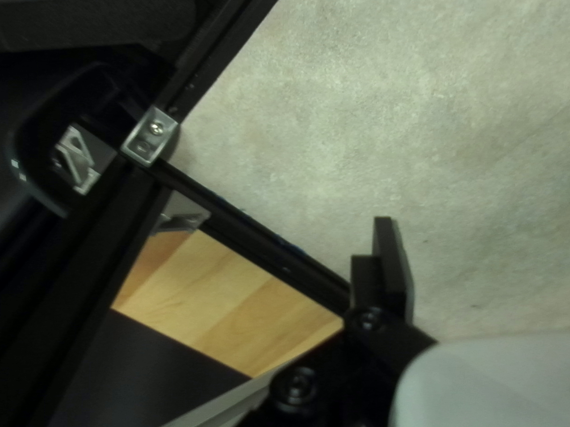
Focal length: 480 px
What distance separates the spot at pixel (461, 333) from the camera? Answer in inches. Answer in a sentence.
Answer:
The camera is separated from the spot at pixel (461, 333) by 16.1 inches.
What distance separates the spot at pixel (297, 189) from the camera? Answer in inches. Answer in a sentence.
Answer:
The camera is separated from the spot at pixel (297, 189) by 13.1 inches.
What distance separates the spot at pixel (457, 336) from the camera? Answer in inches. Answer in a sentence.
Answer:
The camera is separated from the spot at pixel (457, 336) by 16.2 inches.
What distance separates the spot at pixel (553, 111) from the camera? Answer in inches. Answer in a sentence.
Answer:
The camera is separated from the spot at pixel (553, 111) by 11.1 inches.
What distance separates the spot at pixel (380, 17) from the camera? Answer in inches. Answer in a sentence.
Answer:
The camera is separated from the spot at pixel (380, 17) by 10.3 inches.
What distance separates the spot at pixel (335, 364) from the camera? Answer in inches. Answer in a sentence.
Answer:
The camera is separated from the spot at pixel (335, 364) by 4.0 inches.
